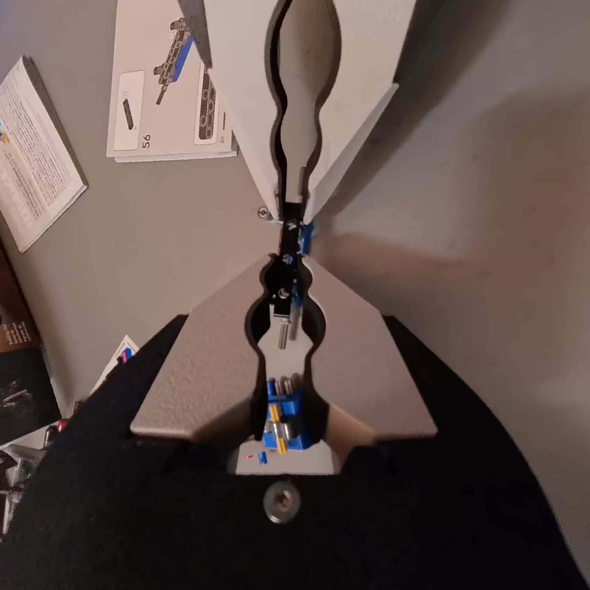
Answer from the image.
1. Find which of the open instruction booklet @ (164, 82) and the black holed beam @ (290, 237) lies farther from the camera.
open instruction booklet
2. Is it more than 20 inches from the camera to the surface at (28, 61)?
No.
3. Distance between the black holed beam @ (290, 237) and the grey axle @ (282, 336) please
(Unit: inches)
2.3
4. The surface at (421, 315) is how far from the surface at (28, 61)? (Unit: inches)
14.8
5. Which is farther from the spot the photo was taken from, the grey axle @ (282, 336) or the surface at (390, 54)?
grey axle @ (282, 336)
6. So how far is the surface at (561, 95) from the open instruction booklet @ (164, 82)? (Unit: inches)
8.9
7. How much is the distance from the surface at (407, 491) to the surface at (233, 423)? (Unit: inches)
1.4
